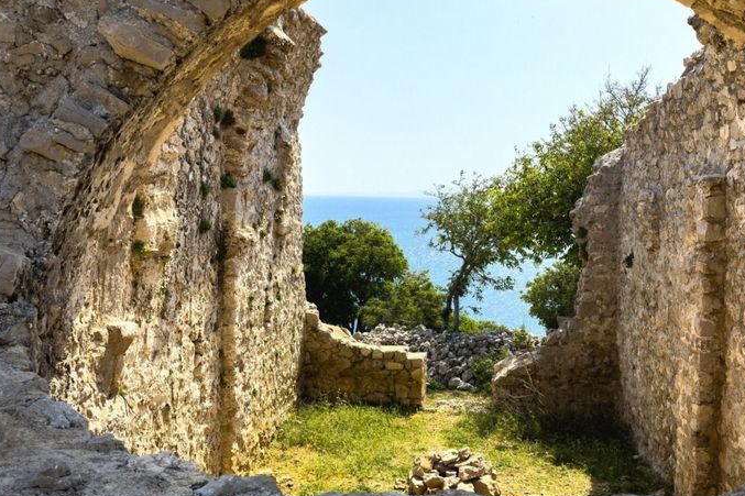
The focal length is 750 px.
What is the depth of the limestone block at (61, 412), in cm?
228.5
